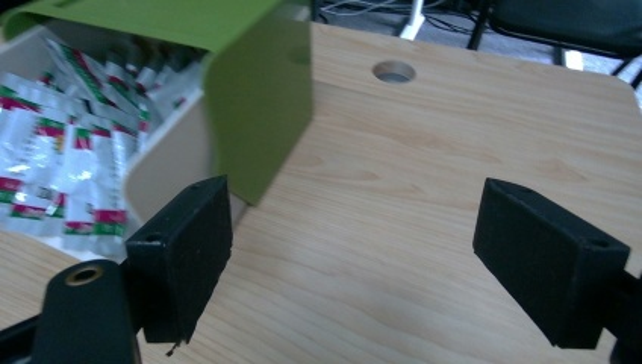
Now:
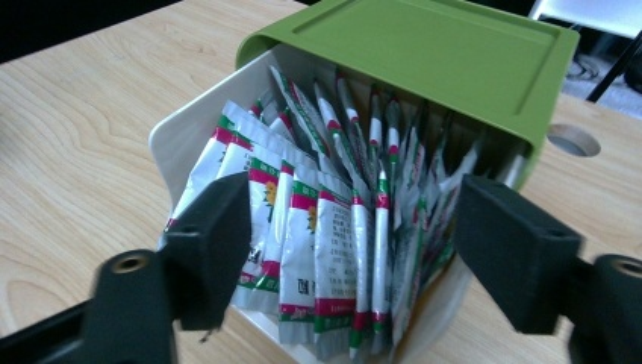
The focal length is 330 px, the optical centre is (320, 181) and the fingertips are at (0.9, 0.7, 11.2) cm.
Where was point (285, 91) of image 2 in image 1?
[66, 59]
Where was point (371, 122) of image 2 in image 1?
[142, 71]
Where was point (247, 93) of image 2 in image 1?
[28, 65]
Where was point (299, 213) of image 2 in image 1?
[85, 152]
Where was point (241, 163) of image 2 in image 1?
[29, 123]
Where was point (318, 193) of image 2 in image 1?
[92, 132]
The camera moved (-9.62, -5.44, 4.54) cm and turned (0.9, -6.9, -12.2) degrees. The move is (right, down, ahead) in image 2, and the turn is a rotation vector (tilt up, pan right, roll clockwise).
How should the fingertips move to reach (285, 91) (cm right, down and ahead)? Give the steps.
Same point in image 1: (66, 59)
Lens distortion: small
With the camera's turn undone = (66, 59) rotated by (-0.9, 6.9, 12.2) degrees = (153, 31)
Parallax in x = 153 - 285 = -132 px
Pixels from centre = 153 - 320 = -167 px
Depth = (focal length * move right - pixels from centre * move ahead) / parallax = (330 * (-9.62) - (-167) * 4.54) / (-132) = (-3174.6 - (-758.18)) / (-132) = -2416.42 / (-132) = 18.3 cm
Right of the camera = (x - centre x) * depth / focal length = (285 - 320) * 18.3 / 330 = -1.9 cm
Down from the camera = (y - centre y) * depth / focal length = (91 - 181) * 18.3 / 330 = -5.0 cm
Offset = (right, down, depth) - fingertips = (-1.9, -5.0, 18.3) - (0.9, 0.7, 11.2) = (-2.8, -5.7, 7.1) cm
Would closing now pinch that exact spot? no
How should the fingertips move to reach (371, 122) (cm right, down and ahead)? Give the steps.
Same point in image 1: (142, 71)
Lens distortion: small
With the camera's turn undone = (142, 71) rotated by (-0.9, 6.9, 12.2) degrees = (216, 53)
Parallax in x = 216 - 371 = -155 px
Pixels from centre = 216 - 320 = -104 px
Depth = (focal length * move right - pixels from centre * move ahead) / parallax = (330 * (-9.62) - (-104) * 4.54) / (-155) = (-3174.6 - (-472.16)) / (-155) = -2702.44 / (-155) = 17.4 cm
Right of the camera = (x - centre x) * depth / focal length = (371 - 320) * 17.4 / 330 = 2.7 cm
Down from the camera = (y - centre y) * depth / focal length = (122 - 181) * 17.4 / 330 = -3.1 cm
Offset = (right, down, depth) - fingertips = (2.7, -3.1, 17.4) - (0.9, 0.7, 11.2) = (1.8, -3.8, 6.2) cm
Would closing now pinch that exact spot? no
